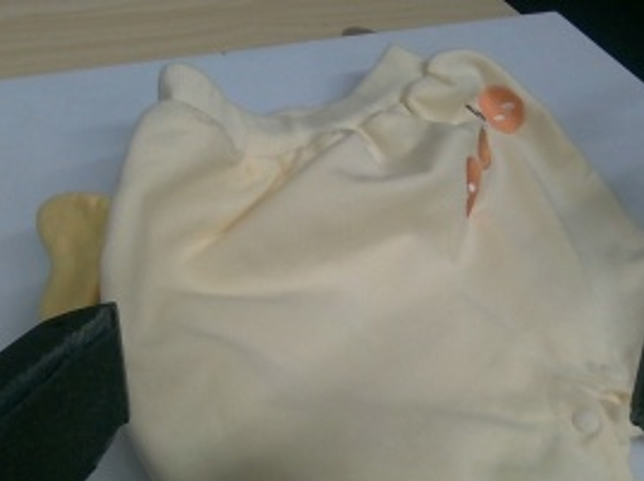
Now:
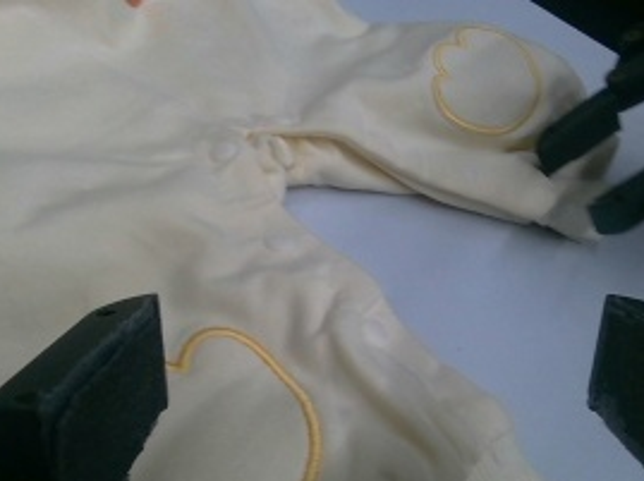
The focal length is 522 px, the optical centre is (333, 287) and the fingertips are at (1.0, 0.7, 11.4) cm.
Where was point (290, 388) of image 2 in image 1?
out of view
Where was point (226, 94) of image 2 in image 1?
[560, 333]
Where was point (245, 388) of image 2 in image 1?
out of view
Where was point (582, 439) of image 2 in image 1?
out of view
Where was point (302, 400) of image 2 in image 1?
out of view
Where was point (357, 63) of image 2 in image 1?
out of view
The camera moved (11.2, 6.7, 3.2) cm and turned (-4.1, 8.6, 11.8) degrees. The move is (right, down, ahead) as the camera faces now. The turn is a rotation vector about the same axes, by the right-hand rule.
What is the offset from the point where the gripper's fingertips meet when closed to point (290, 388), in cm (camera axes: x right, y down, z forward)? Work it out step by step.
Match in image 1: out of view, so can't triangulate
Estimated depth ≈ 12.9 cm
Right of the camera = (x - centre x) · depth / focal length = (290 - 333) · 12.9 / 522 = -1.1 cm
Down from the camera = (y - centre y) · depth / focal length = (388 - 287) · 12.9 / 522 = 2.5 cm
From the fingertips = (right, down, depth) - fingertips = (-1.1, 2.5, 12.9) - (1.0, 0.7, 11.4) = (-2.1, 1.8, 1.5) cm
Between the fingers? no
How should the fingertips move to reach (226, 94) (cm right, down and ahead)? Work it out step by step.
Match in image 1: (560, 333)
Lens distortion: small
With the camera's turn undone = (560, 333) rotated by (4.1, -8.6, -11.8) degrees = (473, 257)
Parallax in x = 473 - 226 = 247 px
Pixels from centre = 473 - 333 = 140 px
Depth = (focal length · move right - pixels from centre · move ahead) / parallax = (522 · 11.2 - 140 · 3.2) / 247 = (5846.4 - 448) / 247 = 5398.4 / 247 = 21.9 cm
Right of the camera = (x - centre x) · depth / focal length = (226 - 333) · 21.9 / 522 = -4.5 cm
Down from the camera = (y - centre y) · depth / focal length = (94 - 287) · 21.9 / 522 = -8.1 cm
From the fingertips = (right, down, depth) - fingertips = (-4.5, -8.1, 21.9) - (1.0, 0.7, 11.4) = (-5.5, -8.8, 10.5) cm
Between the fingers? no
